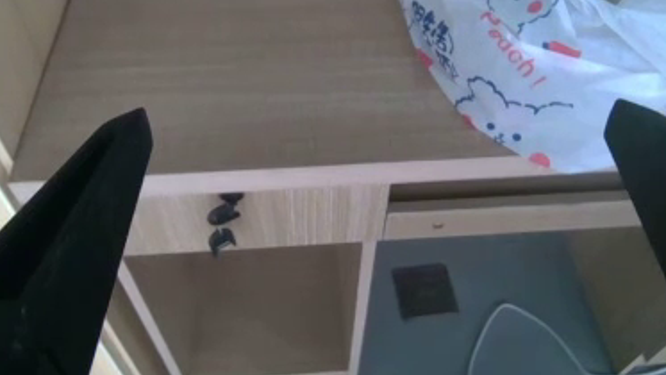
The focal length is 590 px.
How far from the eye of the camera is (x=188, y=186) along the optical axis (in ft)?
1.616

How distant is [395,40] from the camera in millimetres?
573

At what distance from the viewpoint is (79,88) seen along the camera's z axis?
53.0 centimetres

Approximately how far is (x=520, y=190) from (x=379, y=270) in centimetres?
64.8

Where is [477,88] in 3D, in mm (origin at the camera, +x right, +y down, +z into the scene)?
(117, -79, 476)

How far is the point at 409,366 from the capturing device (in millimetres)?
1092

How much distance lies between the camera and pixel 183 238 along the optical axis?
57.4 centimetres

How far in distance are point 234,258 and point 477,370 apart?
48.3 cm

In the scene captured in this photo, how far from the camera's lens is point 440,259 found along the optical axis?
120.8 centimetres

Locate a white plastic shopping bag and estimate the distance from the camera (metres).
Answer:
(518, 50), 0.436 metres

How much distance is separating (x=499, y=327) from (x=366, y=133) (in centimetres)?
75.3

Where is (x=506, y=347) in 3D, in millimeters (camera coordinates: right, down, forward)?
(319, 295, 1114)

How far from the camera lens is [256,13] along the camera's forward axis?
1.941 ft

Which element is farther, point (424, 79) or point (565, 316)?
point (565, 316)

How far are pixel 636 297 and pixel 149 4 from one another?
2.917 feet

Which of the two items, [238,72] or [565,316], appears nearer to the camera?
[238,72]

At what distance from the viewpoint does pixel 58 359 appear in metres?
0.090

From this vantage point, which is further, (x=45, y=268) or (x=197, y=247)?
(x=197, y=247)
